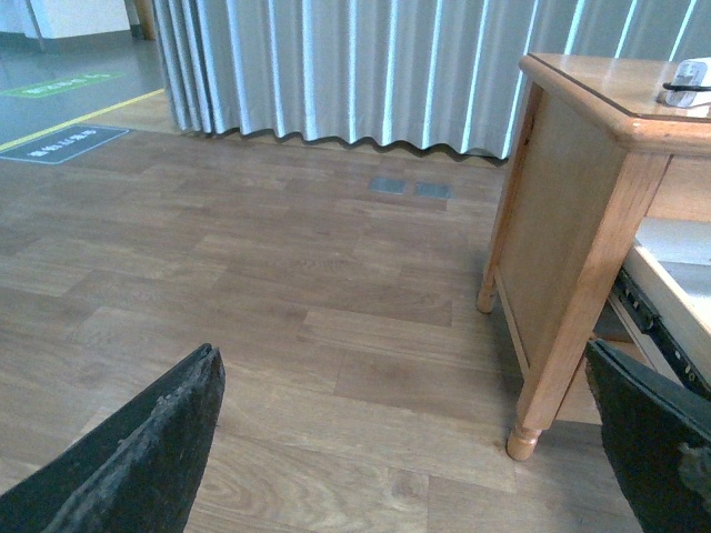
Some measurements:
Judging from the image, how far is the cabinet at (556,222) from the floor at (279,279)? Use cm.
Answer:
approximately 67.0 cm
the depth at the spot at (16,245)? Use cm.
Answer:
approximately 114.6 cm
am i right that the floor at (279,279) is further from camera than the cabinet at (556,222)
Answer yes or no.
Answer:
yes
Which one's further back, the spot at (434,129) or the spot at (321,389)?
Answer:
the spot at (434,129)
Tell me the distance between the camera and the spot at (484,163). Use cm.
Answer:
approximately 182.1 cm
